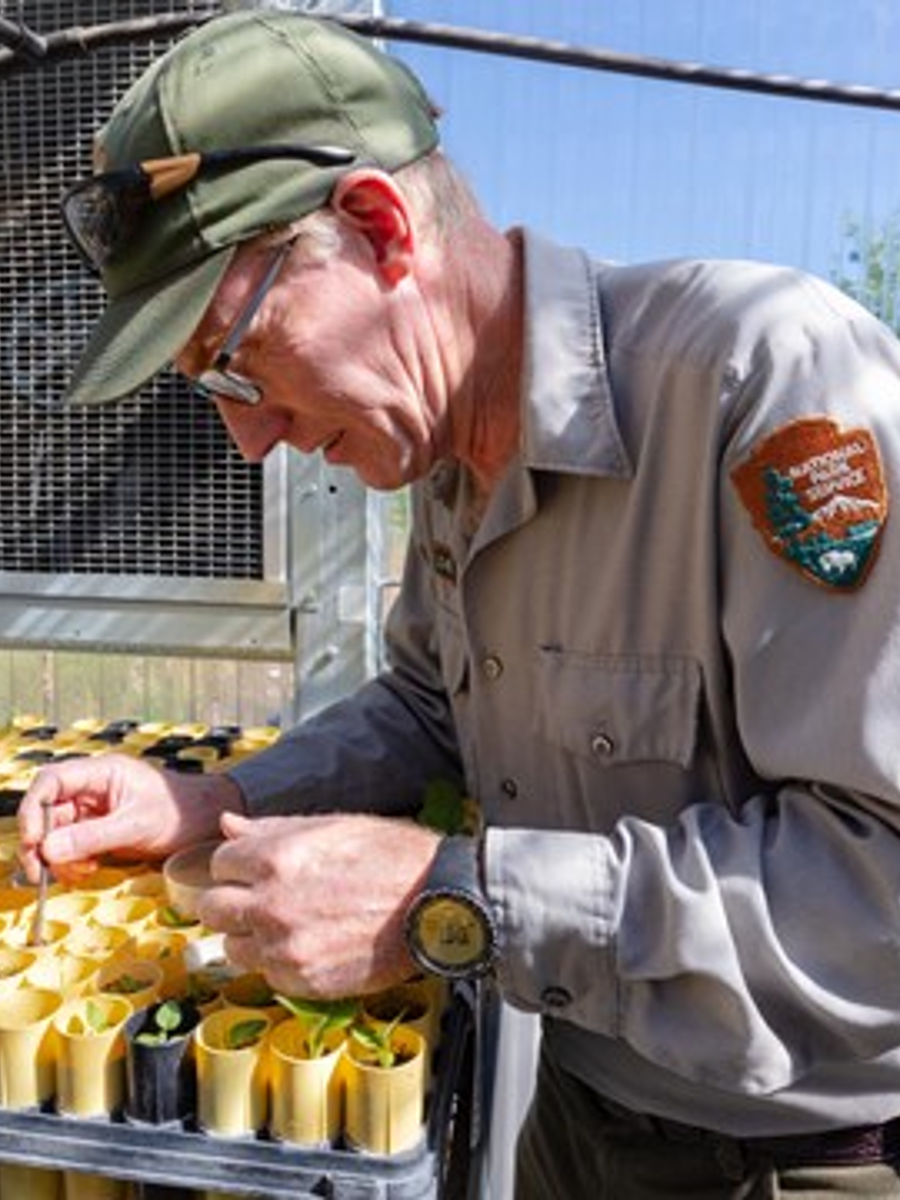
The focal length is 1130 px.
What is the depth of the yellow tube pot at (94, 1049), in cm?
91.3
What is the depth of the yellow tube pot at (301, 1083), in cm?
87.8
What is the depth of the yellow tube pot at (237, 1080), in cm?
89.1
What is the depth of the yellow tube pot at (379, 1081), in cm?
87.0
